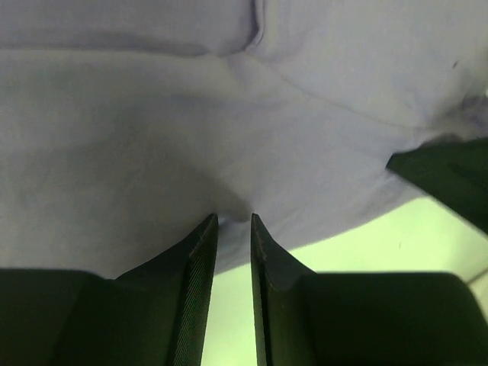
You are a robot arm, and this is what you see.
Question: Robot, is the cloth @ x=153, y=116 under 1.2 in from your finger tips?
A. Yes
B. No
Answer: B.

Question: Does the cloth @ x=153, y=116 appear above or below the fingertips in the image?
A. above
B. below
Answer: A.

